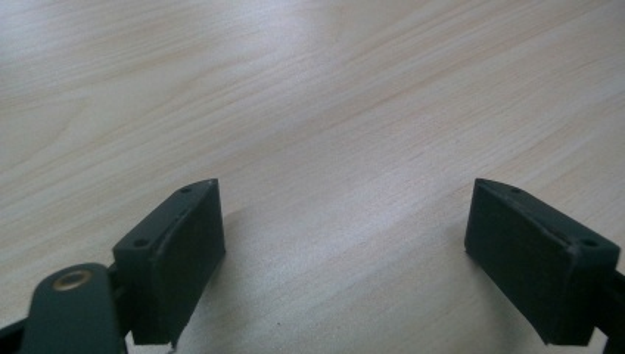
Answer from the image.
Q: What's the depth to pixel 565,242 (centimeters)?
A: 6.2 cm
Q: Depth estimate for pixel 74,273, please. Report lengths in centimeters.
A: 6.1 cm
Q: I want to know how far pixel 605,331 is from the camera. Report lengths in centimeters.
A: 6.1 cm
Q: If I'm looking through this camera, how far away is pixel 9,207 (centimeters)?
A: 11.6 cm
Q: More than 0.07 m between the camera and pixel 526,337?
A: Yes
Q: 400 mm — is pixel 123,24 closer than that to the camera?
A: Yes
